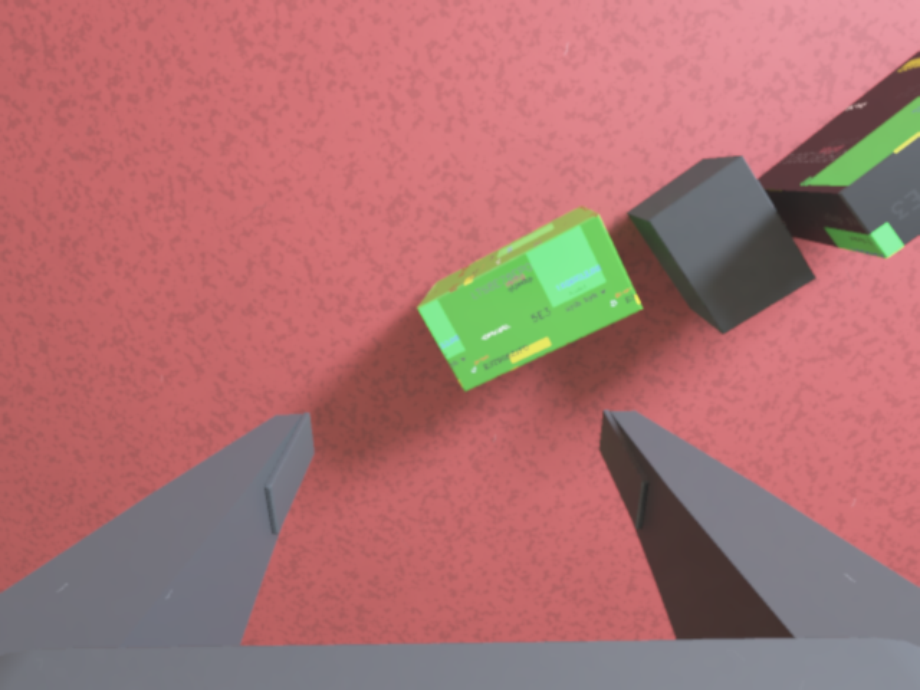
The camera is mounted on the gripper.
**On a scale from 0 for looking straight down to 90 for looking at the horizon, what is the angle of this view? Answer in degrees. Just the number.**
19

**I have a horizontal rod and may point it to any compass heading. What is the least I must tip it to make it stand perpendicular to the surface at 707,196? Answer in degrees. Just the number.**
90

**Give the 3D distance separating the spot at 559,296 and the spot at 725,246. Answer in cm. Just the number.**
8.8

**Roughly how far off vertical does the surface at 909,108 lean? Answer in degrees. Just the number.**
0

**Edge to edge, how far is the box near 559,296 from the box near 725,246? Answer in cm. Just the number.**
2.2

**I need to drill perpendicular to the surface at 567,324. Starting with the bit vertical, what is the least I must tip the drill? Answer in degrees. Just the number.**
0

